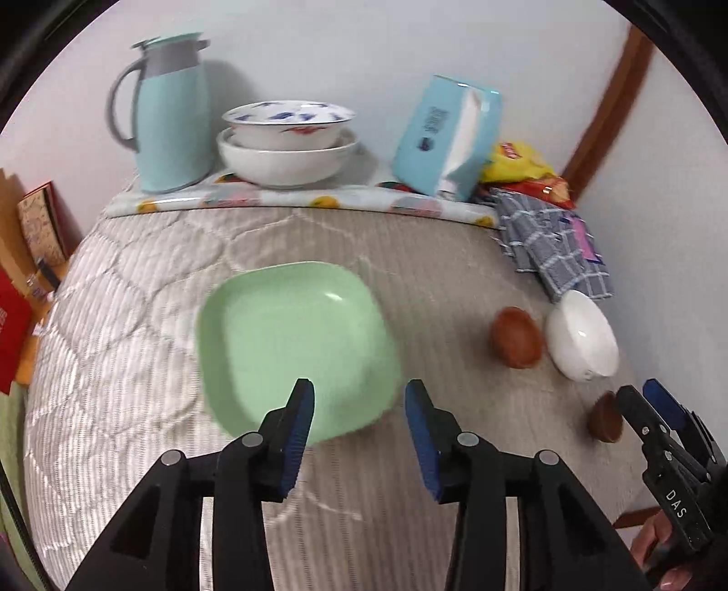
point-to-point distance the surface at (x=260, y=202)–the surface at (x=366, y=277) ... 169 millimetres
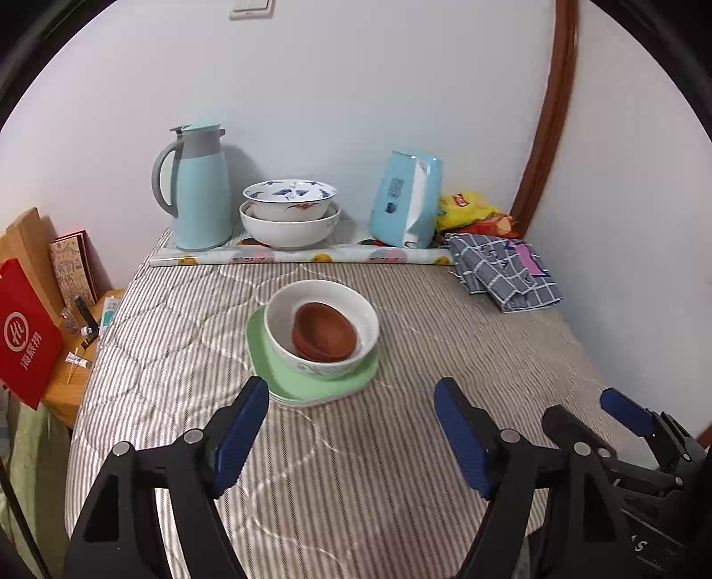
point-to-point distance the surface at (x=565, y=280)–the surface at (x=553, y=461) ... 773 millimetres
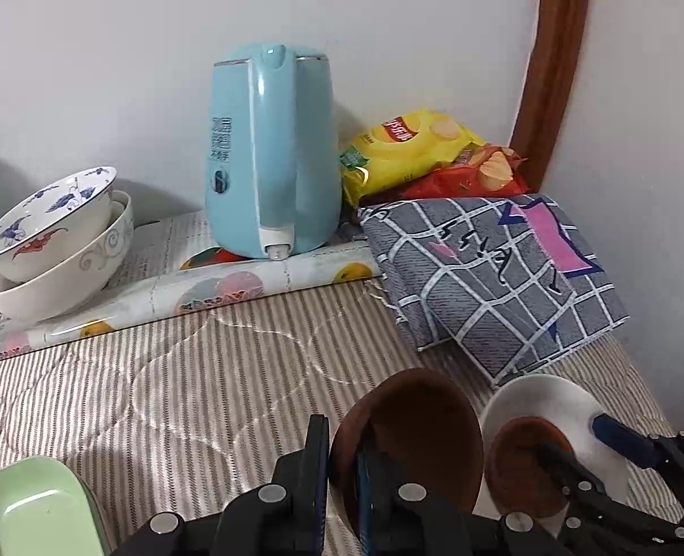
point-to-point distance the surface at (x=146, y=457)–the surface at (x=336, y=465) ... 183 millimetres
